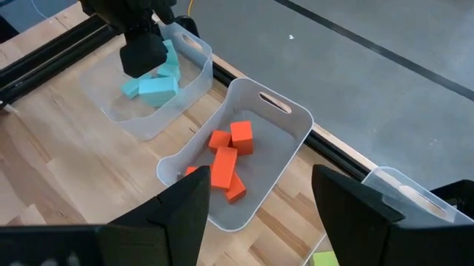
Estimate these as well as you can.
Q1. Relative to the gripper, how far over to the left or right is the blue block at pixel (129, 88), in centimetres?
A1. 22.7 cm to the left.

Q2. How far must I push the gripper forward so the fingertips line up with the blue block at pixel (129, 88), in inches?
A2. Approx. 14.3 in.

